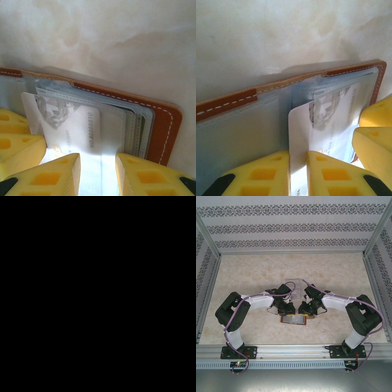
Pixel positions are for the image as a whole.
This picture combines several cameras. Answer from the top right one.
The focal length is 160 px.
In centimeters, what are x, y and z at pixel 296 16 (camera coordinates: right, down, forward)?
(0.1, -3.5, 6.9)

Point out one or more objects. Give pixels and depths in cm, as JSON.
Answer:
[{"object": "pale credit card", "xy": [300, 122], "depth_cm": 7.9}]

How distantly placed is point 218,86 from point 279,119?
3.4cm

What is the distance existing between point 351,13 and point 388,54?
0.054 meters

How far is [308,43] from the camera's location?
0.079m

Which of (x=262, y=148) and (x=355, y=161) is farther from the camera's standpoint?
(x=355, y=161)

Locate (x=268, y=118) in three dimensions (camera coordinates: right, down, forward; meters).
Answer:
(-0.012, 0.010, 0.080)

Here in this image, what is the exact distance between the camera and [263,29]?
0.065m

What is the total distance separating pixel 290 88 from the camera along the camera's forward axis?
0.080 meters

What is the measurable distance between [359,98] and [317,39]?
5.4 cm

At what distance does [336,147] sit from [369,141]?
32 millimetres

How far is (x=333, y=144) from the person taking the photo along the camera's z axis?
10.9 centimetres

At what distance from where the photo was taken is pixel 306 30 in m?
0.075

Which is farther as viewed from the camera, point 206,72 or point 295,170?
point 295,170

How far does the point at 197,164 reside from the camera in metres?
0.070

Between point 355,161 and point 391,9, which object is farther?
point 355,161

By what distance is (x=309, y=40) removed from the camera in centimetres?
7.8

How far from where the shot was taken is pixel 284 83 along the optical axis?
7.8 cm
